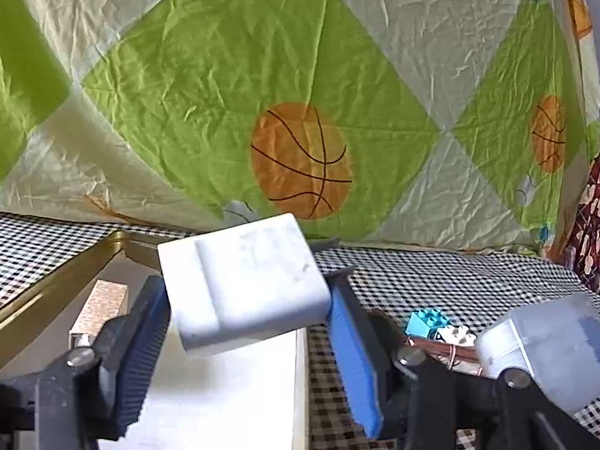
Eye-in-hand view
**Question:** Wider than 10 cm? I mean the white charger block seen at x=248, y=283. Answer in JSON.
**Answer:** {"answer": false}

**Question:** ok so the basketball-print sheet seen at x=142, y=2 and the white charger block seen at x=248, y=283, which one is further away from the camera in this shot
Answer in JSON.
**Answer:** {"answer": "basketball-print sheet"}

